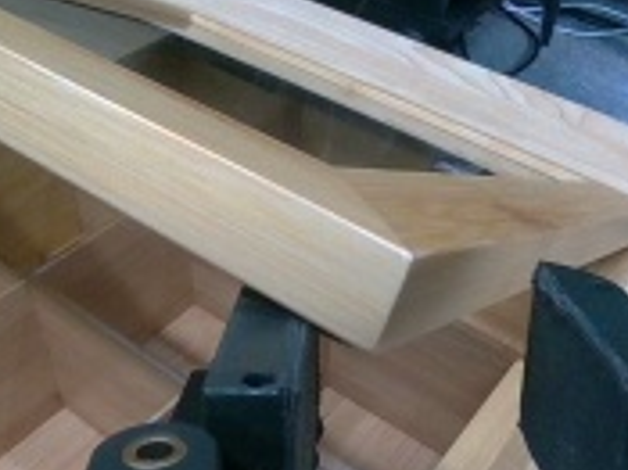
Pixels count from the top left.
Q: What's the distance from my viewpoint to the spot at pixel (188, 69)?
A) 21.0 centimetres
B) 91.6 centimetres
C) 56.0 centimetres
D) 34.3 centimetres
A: D) 34.3 centimetres
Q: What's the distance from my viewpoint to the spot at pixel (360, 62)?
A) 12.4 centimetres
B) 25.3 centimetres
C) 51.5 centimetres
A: C) 51.5 centimetres
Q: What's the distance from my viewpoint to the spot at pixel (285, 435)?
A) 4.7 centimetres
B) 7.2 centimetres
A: B) 7.2 centimetres
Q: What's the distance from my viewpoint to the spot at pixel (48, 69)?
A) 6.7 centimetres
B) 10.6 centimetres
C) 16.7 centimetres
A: B) 10.6 centimetres
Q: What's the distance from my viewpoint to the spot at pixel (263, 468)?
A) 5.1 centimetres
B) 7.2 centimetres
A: B) 7.2 centimetres
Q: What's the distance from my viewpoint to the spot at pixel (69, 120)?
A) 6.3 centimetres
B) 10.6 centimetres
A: B) 10.6 centimetres
